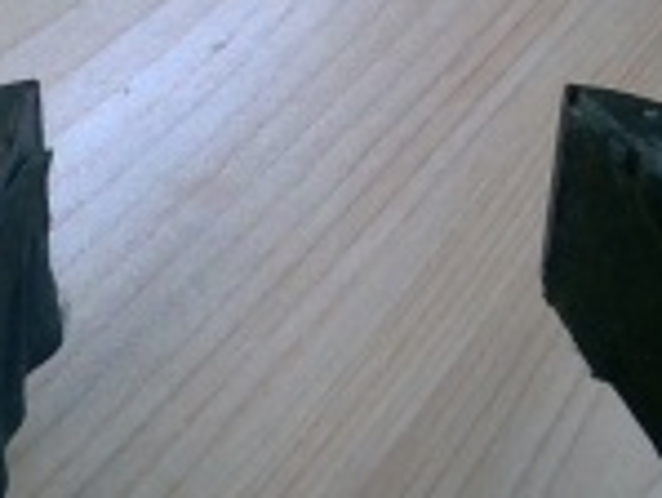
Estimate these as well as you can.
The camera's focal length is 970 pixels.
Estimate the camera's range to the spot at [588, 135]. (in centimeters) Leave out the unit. 9.7
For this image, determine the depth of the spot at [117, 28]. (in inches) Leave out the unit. 6.5
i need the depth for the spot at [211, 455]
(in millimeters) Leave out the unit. 145
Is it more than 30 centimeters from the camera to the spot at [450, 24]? No
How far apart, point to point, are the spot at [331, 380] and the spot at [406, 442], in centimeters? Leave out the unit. 1.5
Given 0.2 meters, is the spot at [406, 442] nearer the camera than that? Yes
